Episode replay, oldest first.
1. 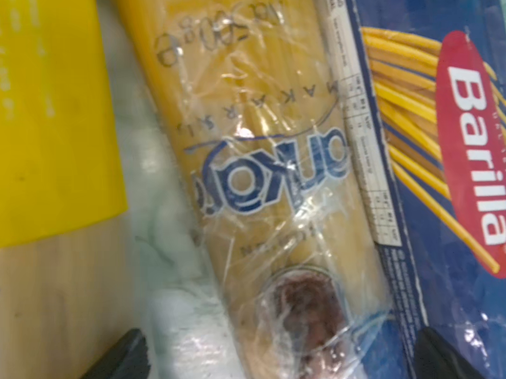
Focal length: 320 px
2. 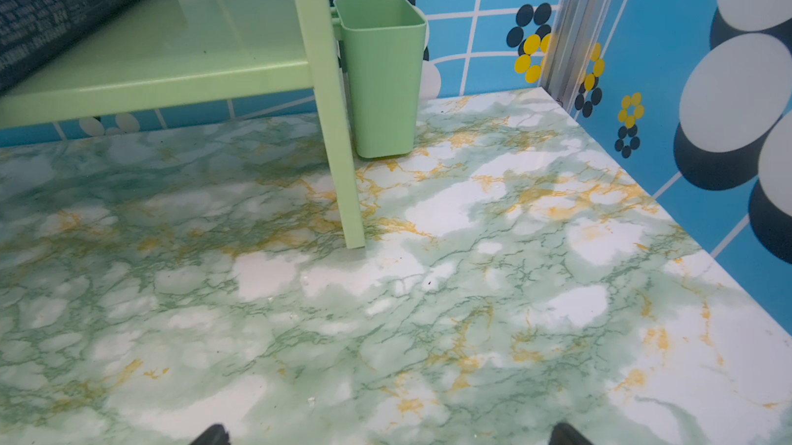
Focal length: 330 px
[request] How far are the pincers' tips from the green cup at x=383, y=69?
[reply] roughly 0.232 m
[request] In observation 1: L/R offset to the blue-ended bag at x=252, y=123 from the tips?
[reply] 0.007 m to the left
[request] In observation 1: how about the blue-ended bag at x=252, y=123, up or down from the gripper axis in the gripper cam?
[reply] up
